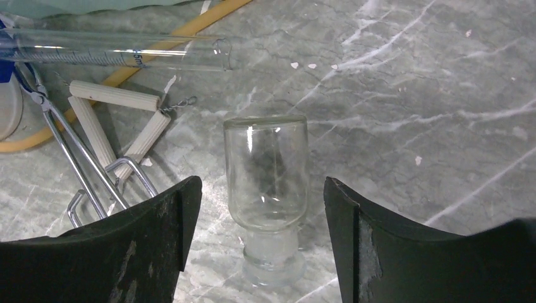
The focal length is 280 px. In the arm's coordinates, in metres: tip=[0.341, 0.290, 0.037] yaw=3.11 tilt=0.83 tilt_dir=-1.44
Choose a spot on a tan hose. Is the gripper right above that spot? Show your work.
Tan hose: at (6, 148)
Where the gripper would land: (262, 184)
Gap right in the picture: about -0.207 m
Gap up in the picture: about 0.017 m
Picture right, in the arm's axes = (cos(yaw), sin(yaw)) = (cos(3.11), sin(3.11)) = (-1.000, 0.032)
Picture up, in the arm's axes = (-sin(yaw), cos(yaw)) = (-0.032, -1.000)
Move = gap right * picture right + gap up * picture up = -0.207 * (-1.000, 0.032) + 0.017 * (-0.032, -1.000) = (0.206, -0.024) m
Target = tip + move = (0.341, 0.290) + (0.206, -0.024) = (0.547, 0.266) m
Distance to move = sqrt(0.206^2 + (-0.024)^2) = 0.207 m
Lined up (within 0.02 m)? 0.207 >= 0.02, so no
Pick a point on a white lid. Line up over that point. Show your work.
White lid: at (10, 89)
Where the gripper would land: (262, 184)
Gap right in the picture: about -0.196 m
Gap up in the picture: about 0.062 m
Picture right, in the arm's axes = (cos(yaw), sin(yaw)) = (cos(3.11), sin(3.11)) = (-1.000, 0.032)
Picture up, in the arm's axes = (-sin(yaw), cos(yaw)) = (-0.032, -1.000)
Move = gap right * picture right + gap up * picture up = -0.196 * (-1.000, 0.032) + 0.062 * (-0.032, -1.000) = (0.194, -0.068) m
Target = tip + move = (0.341, 0.290) + (0.194, -0.068) = (0.535, 0.222) m
Distance to move = sqrt(0.194^2 + (-0.068)^2) = 0.206 m
Lined up to begin with (within 0.02 m)? 0.206 >= 0.02, so no
